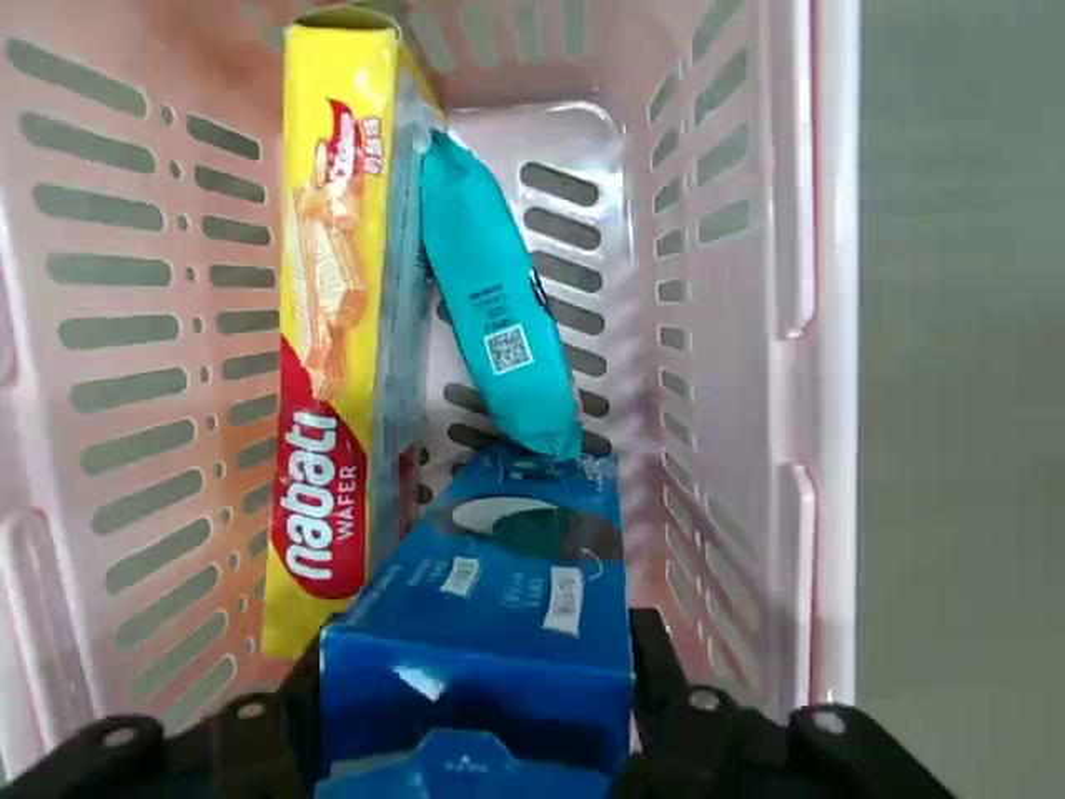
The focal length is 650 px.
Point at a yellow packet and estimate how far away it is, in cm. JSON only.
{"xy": [360, 109], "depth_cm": 18.0}
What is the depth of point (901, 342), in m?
0.278
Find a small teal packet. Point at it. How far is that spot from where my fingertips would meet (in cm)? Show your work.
Where the fingertips would meet: at (499, 628), depth ≈ 15.6 cm
Small teal packet: at (508, 337), depth ≈ 23.5 cm
Ahead = object depth - fingertip depth = 23.5 - 15.6 = 7.9 cm
Right of the fingertips ≈ -0.1 cm
Down from the fingertips ≈ -7.8 cm
Total distance = sqrt(ahead^2 + right^2 + down^2) = sqrt(7.9^2 + (-0.1)^2 + (-7.8)^2) = 11.1 cm
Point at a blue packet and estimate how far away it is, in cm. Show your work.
Position in the image: (490, 628)
Opposite edges: (352, 606), (627, 611)
Size in the image = sqrt((627 - 352)^2 + (611 - 606)^2) = 275 px
Actual size ≈ 5.8 cm
Distance = focal length * actual size / size in the image = 650 * 5.8 / 275 = 13.7 cm
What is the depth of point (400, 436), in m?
0.241
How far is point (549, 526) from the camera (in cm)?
18.8
